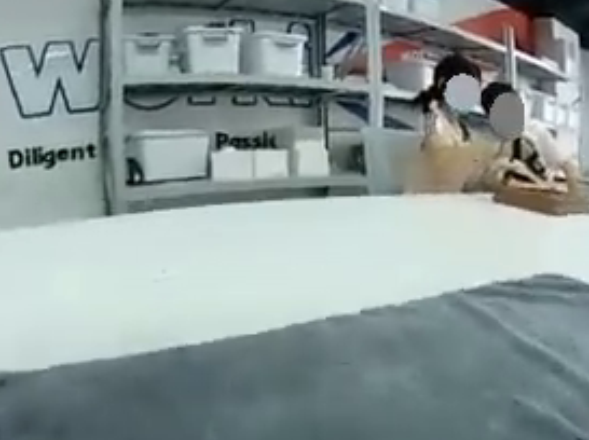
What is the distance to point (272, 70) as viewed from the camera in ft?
7.846

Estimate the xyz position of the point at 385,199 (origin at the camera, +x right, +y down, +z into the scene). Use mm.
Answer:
(270, -66, 1349)

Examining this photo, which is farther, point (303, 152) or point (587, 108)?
point (587, 108)

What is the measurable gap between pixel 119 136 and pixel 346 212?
53.82 inches

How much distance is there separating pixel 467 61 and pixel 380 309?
1.672 metres

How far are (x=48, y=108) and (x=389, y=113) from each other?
2.383 metres

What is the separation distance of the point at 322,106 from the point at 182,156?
1.258 meters

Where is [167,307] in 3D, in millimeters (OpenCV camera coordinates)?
(-125, 85, 432)

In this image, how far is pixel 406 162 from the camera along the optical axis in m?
1.808

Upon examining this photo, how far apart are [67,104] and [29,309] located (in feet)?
7.801

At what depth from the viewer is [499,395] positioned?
0.897 ft

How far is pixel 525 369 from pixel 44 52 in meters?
2.793

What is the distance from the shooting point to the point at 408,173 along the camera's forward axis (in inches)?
71.01

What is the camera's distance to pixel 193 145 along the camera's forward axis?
8.021ft

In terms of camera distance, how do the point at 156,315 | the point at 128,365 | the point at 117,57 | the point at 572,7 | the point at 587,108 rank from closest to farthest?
the point at 128,365 < the point at 156,315 < the point at 117,57 < the point at 572,7 < the point at 587,108

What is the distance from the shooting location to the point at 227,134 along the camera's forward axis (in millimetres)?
2961

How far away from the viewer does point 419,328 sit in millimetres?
385

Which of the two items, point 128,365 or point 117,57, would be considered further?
point 117,57

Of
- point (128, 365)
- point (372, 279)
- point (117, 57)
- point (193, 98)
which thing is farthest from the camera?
point (193, 98)

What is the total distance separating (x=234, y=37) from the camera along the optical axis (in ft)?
7.221

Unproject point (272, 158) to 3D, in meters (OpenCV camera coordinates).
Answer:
(-0.125, -0.374, 2.753)

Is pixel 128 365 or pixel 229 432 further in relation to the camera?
pixel 128 365

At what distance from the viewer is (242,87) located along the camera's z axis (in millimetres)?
2617
